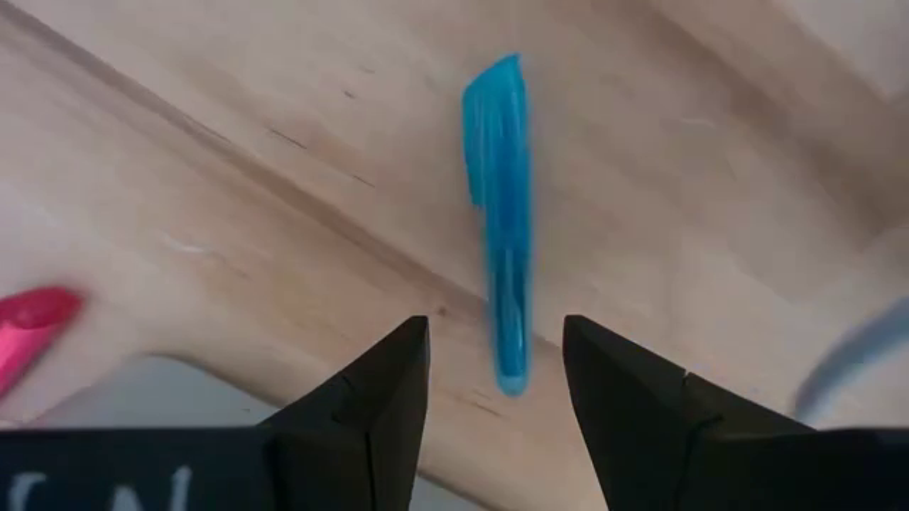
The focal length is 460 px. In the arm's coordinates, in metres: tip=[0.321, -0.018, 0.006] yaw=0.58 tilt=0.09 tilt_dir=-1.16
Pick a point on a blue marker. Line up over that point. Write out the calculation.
Blue marker: at (502, 213)
Going straight down, the gripper lands at: (497, 308)
Gap right in the image ≈ 0.000 m
Gap up in the image ≈ 0.027 m
Image right, in the arm's axes = (cos(yaw), sin(yaw)) = (cos(0.58), sin(0.58)) = (0.836, 0.548)
Image up, in the arm's axes = (-sin(yaw), cos(yaw)) = (-0.548, 0.836)
Move = gap right · image right + gap up · image up = 0.000 · (0.836, 0.548) + 0.027 · (-0.548, 0.836) = (-0.015, 0.023) m
Goal = tip + move = (0.321, -0.018) + (-0.015, 0.023) = (0.306, 0.005) m
Length of the move = √((-0.015)² + 0.023²) = 0.027 m
Lined up before moving (within 0.02 m)? 0.027 ≥ 0.02, so no
